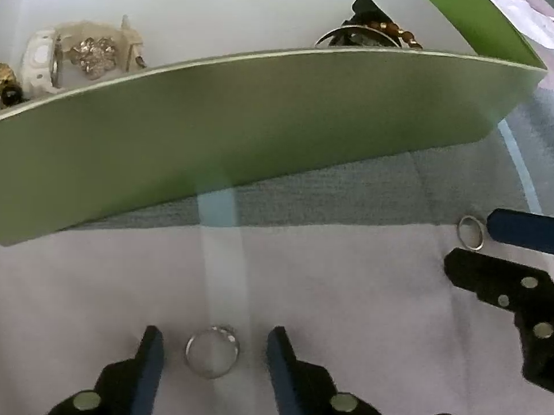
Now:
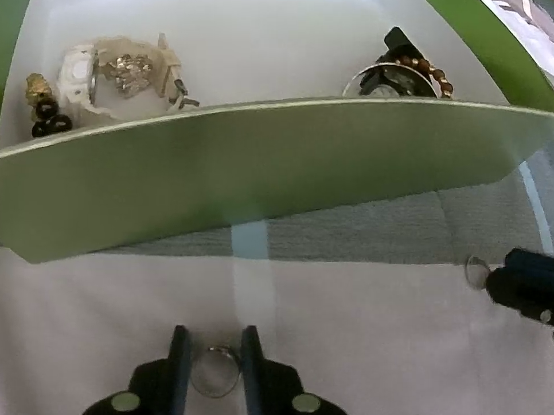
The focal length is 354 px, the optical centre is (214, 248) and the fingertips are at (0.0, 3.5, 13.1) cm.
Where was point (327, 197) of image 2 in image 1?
[292, 161]
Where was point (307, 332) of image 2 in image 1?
[281, 300]
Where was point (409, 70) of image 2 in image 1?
[376, 33]
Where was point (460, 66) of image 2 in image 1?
[431, 30]
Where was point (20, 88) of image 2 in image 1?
out of view
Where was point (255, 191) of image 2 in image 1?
[222, 157]
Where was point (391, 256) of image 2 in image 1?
[364, 219]
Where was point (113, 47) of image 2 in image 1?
[77, 32]
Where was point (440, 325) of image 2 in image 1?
[421, 289]
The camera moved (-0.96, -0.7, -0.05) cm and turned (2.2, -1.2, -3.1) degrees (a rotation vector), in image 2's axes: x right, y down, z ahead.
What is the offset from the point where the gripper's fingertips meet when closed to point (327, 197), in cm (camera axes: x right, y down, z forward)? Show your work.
In image 1: (292, 161)
Lens distortion: too large to triangulate
Depth ≈ 13.8 cm
Right of the camera ≈ 4.6 cm
Down from the camera ≈ -2.1 cm
Offset = (right, down, depth) - fingertips = (4.6, -2.1, 13.8) - (0.0, 3.5, 13.1) = (4.6, -5.6, 0.7) cm
If I closed now, would that point be between the fingertips? no
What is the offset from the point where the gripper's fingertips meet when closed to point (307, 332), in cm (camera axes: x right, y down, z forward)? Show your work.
In image 1: (281, 300)
Lens distortion: too large to triangulate
Depth ≈ 13.0 cm
Right of the camera ≈ 3.6 cm
Down from the camera ≈ 3.2 cm
Offset = (right, down, depth) - fingertips = (3.6, 3.2, 13.0) - (0.0, 3.5, 13.1) = (3.6, -0.3, -0.1) cm
If I closed now, would that point be between the fingertips? maybe
